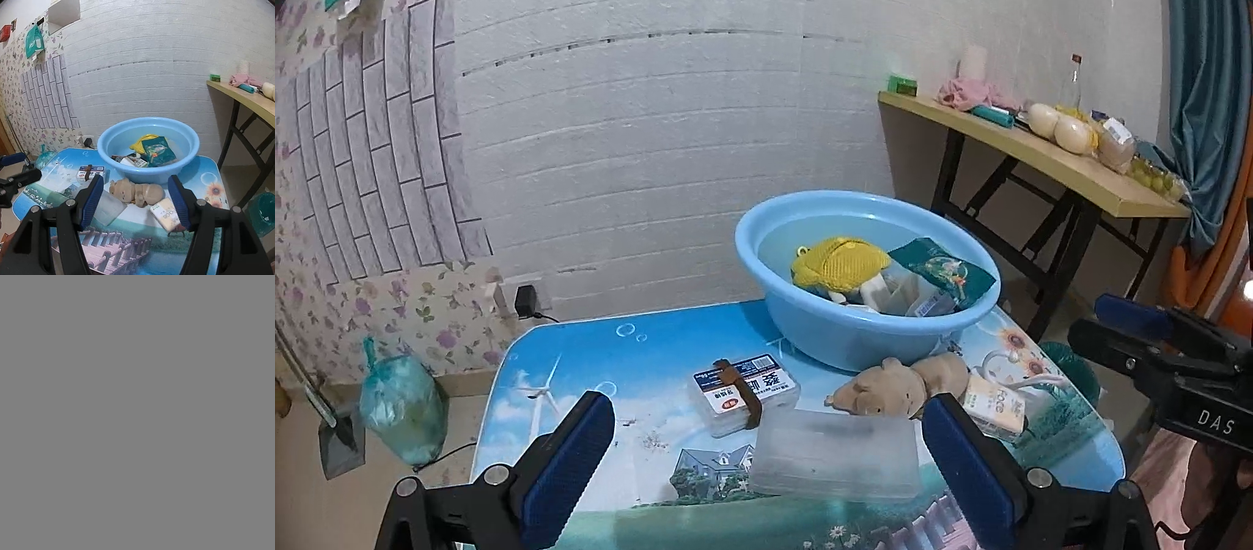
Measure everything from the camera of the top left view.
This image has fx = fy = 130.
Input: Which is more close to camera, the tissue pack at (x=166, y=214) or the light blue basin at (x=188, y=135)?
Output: The tissue pack, I think.
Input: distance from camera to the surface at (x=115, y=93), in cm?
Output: Somewhere near 76.8 cm.
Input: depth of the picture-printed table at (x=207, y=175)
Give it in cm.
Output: Approximately 30.4 cm.
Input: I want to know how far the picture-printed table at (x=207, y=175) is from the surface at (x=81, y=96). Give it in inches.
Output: 34.0 in
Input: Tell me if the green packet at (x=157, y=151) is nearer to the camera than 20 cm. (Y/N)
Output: N
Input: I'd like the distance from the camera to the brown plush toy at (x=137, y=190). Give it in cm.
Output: Approximately 24.1 cm.
